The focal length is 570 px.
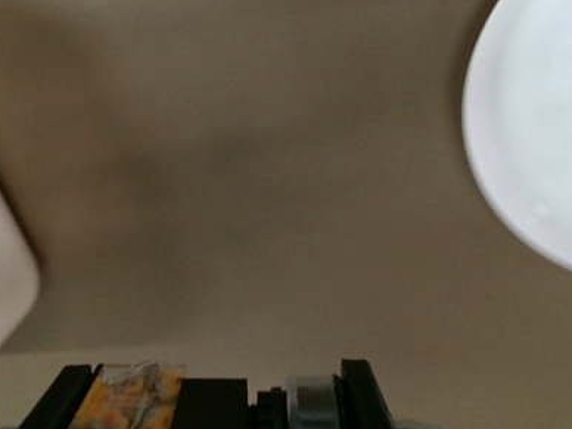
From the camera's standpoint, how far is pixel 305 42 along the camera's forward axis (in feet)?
0.934

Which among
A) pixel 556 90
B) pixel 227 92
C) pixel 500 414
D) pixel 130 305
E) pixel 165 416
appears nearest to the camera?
pixel 165 416

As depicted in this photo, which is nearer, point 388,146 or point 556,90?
point 556,90

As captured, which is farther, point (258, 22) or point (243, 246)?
point (243, 246)

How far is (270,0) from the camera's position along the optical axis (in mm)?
279

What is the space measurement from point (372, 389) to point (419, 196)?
0.185m

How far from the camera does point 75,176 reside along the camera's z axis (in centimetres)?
36.4

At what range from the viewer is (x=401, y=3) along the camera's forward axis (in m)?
0.265

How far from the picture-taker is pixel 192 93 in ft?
1.031

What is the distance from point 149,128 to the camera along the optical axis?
333 millimetres

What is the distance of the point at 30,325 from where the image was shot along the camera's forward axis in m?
0.448

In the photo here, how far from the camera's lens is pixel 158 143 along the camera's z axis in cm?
33.6

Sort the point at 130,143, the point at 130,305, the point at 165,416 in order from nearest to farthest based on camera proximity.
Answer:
1. the point at 165,416
2. the point at 130,143
3. the point at 130,305

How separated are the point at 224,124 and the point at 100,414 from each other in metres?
0.211

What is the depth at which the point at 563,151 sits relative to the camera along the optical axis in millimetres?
276

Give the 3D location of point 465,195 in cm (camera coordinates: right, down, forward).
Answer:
(9.3, -1.0, 30.4)

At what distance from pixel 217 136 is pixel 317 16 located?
89 mm

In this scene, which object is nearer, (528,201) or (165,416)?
(165,416)

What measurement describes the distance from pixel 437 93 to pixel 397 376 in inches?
7.38

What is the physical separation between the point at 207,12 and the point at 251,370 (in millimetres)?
244

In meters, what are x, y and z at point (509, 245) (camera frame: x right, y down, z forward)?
(0.118, 0.016, 0.311)

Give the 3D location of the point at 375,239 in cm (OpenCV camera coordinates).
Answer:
(5.0, 1.4, 33.0)

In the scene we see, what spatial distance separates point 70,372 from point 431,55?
213 mm
